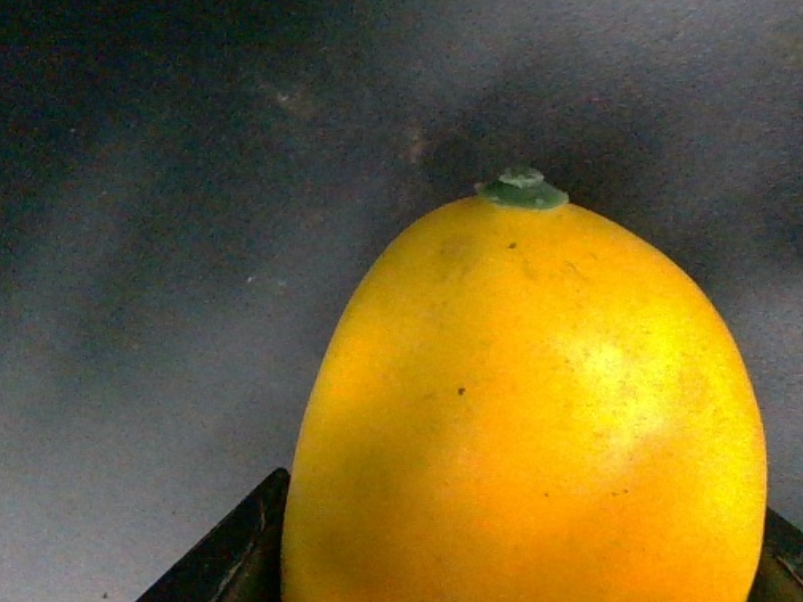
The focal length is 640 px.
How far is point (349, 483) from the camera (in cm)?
7.1
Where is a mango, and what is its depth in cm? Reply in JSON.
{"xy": [526, 472], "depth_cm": 6.6}
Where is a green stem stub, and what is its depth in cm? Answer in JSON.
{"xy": [521, 190], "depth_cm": 7.8}
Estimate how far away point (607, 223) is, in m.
0.080
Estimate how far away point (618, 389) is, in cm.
6.7
